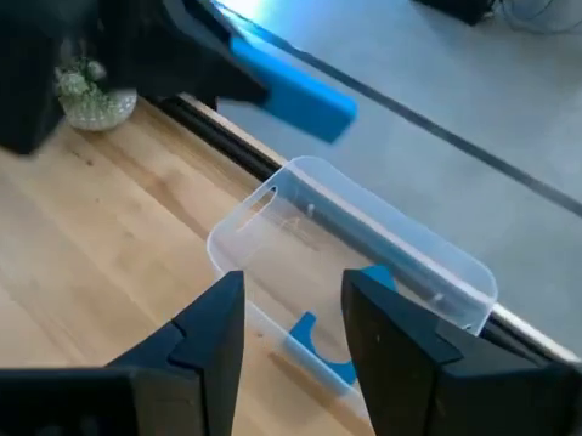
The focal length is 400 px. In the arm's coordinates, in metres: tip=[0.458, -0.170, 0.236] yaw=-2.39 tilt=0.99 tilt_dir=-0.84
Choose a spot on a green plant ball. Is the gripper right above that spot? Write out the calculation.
Green plant ball: at (89, 89)
Going straight down, the gripper lands at: (266, 427)
Gap right in the picture ≈ -0.174 m
Gap up in the picture ≈ 0.279 m
Picture right, in the arm's axes = (cos(yaw), sin(yaw)) = (cos(-2.39), sin(-2.39)) = (-0.731, -0.683)
Picture up, in the arm's axes = (-sin(yaw), cos(yaw)) = (0.683, -0.731)
Move = gap right × picture right + gap up × picture up = -0.174 × (-0.731, -0.683) + 0.279 × (0.683, -0.731) = (0.318, -0.085) m
Target = tip + move = (0.458, -0.170) + (0.318, -0.085) = (0.776, -0.255) m
Distance to move = √(0.318² + (-0.085)²) = 0.329 m
Lined up (within 0.02 m)? 0.329 ≥ 0.02, so no
